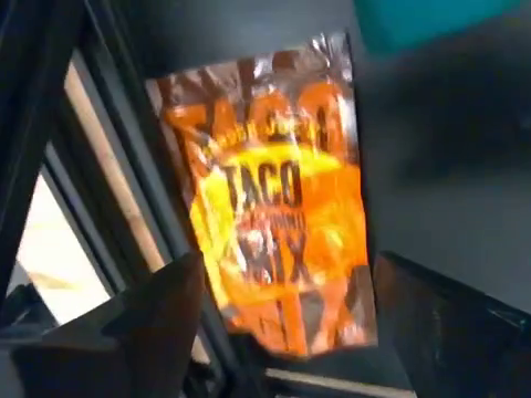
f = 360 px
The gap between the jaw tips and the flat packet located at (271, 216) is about 50 mm.
